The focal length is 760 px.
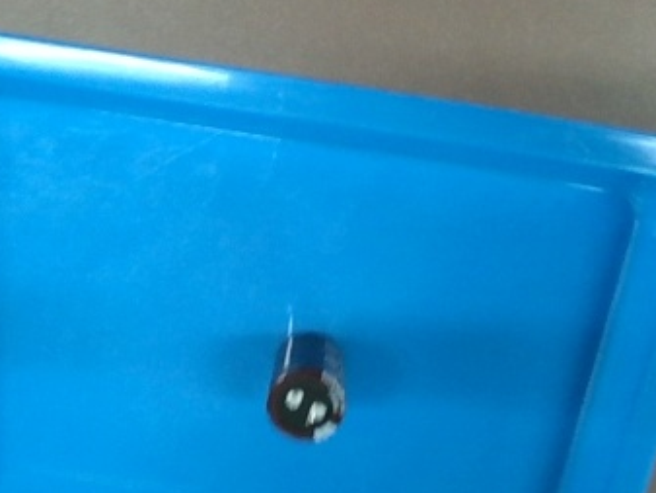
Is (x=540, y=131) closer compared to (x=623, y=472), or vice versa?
(x=540, y=131)

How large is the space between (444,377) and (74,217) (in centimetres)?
17.0

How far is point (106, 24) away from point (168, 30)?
0.024 meters

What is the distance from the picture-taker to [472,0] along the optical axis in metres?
0.295

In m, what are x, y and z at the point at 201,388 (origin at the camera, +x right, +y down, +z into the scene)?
(-0.056, 0.063, 0.328)

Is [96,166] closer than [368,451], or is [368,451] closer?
[96,166]

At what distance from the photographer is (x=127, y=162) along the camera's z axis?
1.004ft

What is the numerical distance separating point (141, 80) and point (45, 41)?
1.43 inches

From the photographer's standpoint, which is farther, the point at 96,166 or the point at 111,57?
the point at 96,166

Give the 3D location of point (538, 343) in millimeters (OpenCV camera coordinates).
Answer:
(91, 42, 324)

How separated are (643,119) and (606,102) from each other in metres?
0.017

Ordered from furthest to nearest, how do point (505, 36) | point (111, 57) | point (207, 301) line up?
point (207, 301) → point (505, 36) → point (111, 57)

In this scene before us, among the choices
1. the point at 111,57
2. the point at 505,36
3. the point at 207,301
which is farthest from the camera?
the point at 207,301

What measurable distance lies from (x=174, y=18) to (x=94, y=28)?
0.101 feet

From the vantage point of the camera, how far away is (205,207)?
0.310 meters

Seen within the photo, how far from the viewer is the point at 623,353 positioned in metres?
0.314

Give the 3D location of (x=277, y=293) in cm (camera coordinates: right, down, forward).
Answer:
(-2.1, 2.0, 31.8)

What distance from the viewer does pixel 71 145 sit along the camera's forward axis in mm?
304

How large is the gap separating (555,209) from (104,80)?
0.181m

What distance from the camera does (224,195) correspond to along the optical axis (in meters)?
0.309

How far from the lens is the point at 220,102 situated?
27.1 centimetres

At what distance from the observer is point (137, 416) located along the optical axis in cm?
33.0

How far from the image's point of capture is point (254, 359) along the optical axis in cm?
32.5
